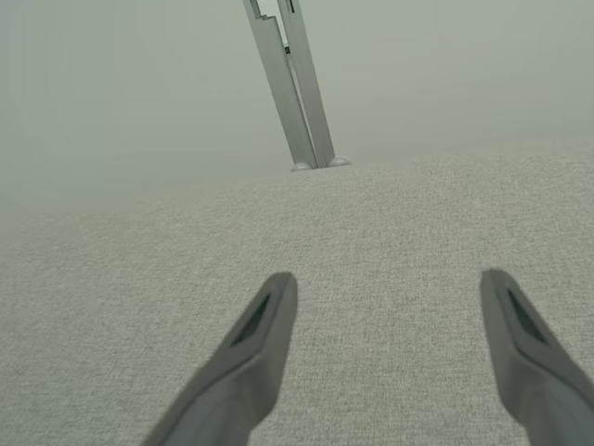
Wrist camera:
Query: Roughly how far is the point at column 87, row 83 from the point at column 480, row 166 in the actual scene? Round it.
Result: around 0.67 meters
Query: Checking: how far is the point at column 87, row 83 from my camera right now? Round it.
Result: around 0.80 meters
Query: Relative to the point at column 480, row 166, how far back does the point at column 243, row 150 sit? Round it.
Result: around 0.44 meters
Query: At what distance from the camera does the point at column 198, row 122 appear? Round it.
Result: around 0.80 meters
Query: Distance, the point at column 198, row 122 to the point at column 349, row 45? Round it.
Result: around 0.28 meters
